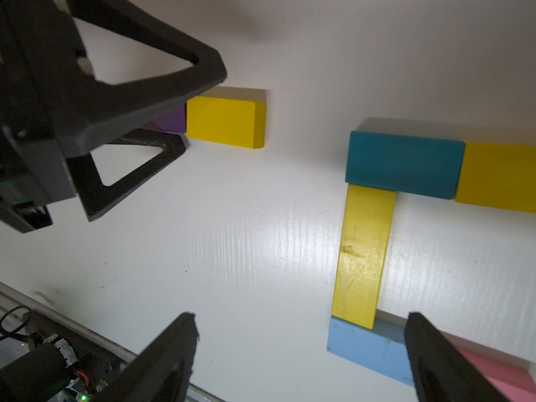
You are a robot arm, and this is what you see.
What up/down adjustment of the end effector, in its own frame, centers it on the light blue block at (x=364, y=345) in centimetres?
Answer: 7.3 cm down
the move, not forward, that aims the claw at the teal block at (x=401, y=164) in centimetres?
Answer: 5.8 cm to the right / 3.9 cm up
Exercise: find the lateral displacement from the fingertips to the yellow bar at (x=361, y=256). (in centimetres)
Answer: 4.1 cm to the right
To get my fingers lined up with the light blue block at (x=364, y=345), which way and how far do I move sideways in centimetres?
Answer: 4.5 cm to the right
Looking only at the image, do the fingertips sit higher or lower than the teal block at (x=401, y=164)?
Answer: lower
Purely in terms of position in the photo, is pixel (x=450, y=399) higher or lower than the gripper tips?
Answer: lower
